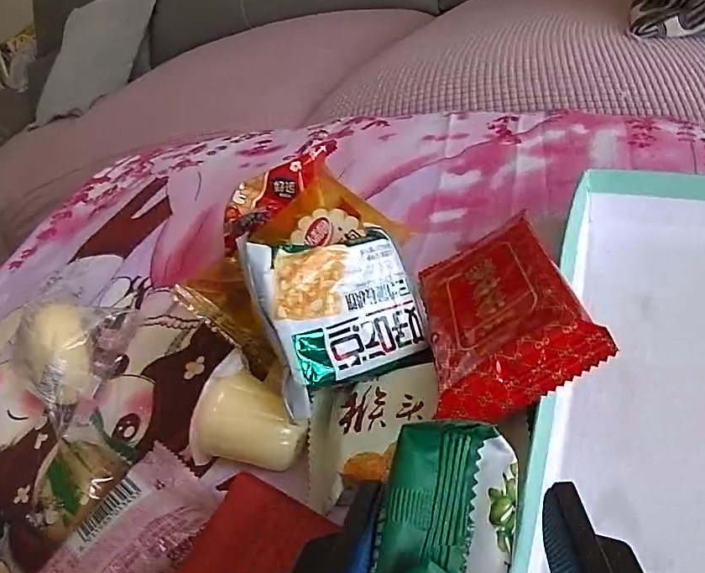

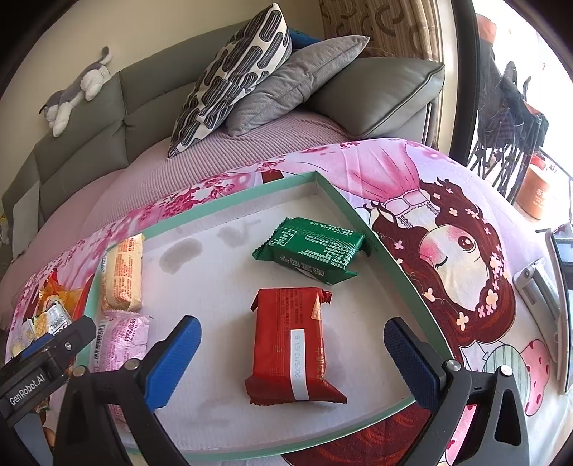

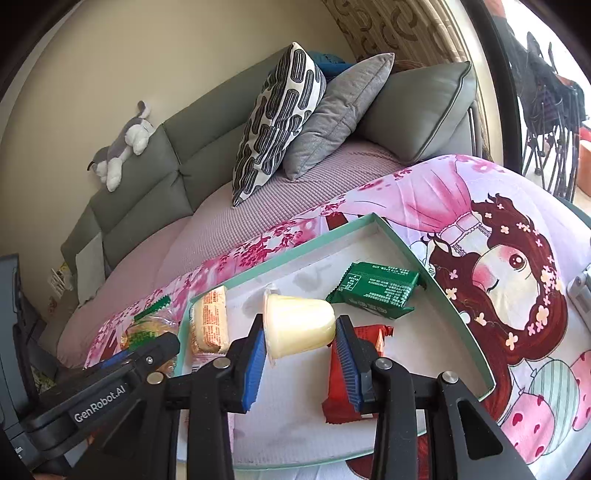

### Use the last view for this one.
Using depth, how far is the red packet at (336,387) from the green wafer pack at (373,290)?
About 8.6cm apart.

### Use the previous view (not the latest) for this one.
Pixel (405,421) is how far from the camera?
That's 9.1cm.

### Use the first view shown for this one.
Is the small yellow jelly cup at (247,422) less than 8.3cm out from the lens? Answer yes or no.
No

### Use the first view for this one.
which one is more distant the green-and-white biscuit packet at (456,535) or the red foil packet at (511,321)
The red foil packet is more distant.

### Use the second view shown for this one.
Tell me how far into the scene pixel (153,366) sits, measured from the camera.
The camera is 6.3cm from pixel (153,366).

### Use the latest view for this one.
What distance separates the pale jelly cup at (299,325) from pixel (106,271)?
I'd say 152.0cm.

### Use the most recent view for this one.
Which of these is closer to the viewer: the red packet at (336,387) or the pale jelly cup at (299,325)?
The pale jelly cup is closer.

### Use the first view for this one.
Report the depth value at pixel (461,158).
Depth: 31.9cm.

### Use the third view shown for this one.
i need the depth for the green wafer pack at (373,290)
It's about 18.4cm away.

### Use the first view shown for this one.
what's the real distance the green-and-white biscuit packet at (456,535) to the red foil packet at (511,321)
It comes to 8.4cm.

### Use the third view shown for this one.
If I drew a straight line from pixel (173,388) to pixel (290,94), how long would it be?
roughly 47.7cm

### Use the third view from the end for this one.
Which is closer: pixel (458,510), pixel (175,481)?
It looks like pixel (458,510) is nearer.

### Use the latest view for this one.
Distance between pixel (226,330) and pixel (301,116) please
About 43.8cm apart.

